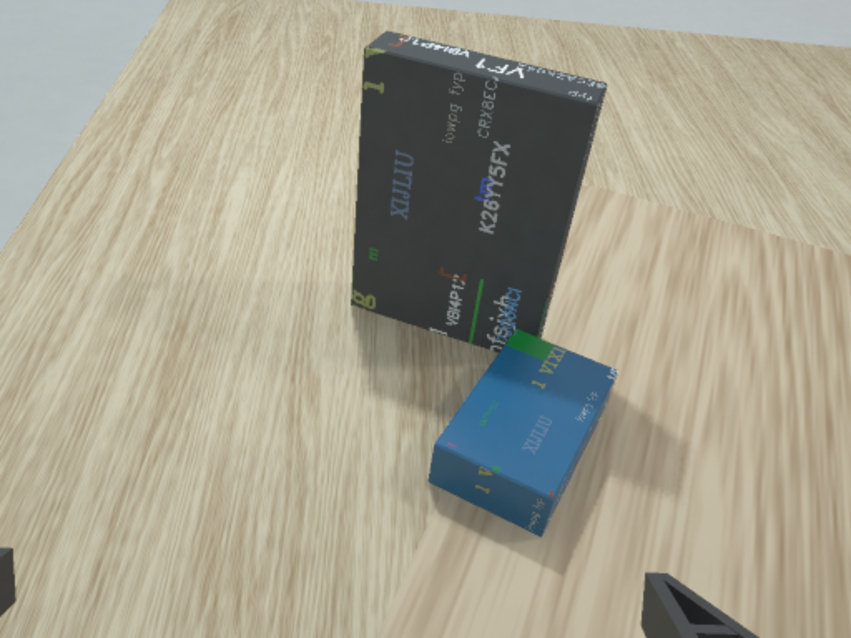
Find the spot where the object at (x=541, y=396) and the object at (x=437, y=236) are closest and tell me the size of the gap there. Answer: around 0.6 centimetres
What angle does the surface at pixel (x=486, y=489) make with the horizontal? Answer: around 90°
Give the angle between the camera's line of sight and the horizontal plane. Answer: around 40°
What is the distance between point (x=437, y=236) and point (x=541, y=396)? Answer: around 8.2 centimetres
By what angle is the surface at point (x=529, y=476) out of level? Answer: around 1°
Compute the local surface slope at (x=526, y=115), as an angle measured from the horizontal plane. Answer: around 90°
